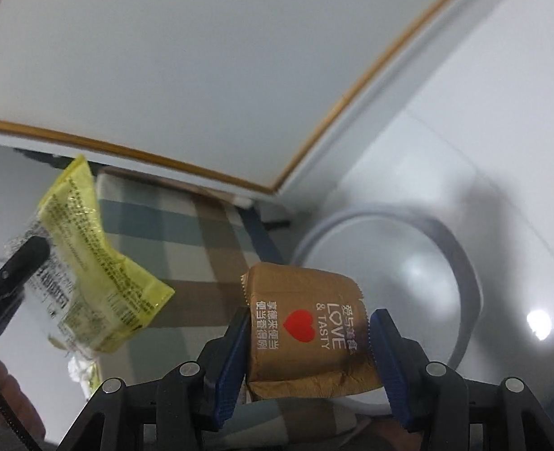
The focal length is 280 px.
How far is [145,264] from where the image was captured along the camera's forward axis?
11.56 inches

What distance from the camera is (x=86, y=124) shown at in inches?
10.44

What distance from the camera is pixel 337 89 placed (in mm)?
385

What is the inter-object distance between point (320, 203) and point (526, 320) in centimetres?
44.4

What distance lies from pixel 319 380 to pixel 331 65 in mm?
391

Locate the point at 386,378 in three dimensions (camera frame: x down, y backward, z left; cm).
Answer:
(5.0, -7.7, -3.5)

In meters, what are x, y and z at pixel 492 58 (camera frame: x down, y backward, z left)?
(-0.319, -0.322, -0.375)

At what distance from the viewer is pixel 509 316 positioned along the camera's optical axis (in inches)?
10.92

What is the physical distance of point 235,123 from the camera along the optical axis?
1.203 feet

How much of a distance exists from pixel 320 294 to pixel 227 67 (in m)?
0.301

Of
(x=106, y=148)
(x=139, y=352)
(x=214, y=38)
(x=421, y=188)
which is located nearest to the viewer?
(x=139, y=352)

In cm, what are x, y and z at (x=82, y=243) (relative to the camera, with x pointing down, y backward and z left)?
(0.8, -14.1, 12.1)

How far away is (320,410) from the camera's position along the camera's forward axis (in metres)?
0.233

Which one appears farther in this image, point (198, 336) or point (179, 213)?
point (179, 213)

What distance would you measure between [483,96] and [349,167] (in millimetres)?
297

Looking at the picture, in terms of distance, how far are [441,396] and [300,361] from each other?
5.4 centimetres

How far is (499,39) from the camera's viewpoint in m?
0.306

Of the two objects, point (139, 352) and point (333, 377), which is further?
point (139, 352)

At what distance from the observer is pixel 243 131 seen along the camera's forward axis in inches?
15.10

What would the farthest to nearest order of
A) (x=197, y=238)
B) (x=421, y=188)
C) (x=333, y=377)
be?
1. (x=421, y=188)
2. (x=197, y=238)
3. (x=333, y=377)

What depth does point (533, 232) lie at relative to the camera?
0.881 feet

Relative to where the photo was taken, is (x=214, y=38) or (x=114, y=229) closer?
(x=214, y=38)

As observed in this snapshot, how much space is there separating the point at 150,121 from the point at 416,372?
0.361 meters
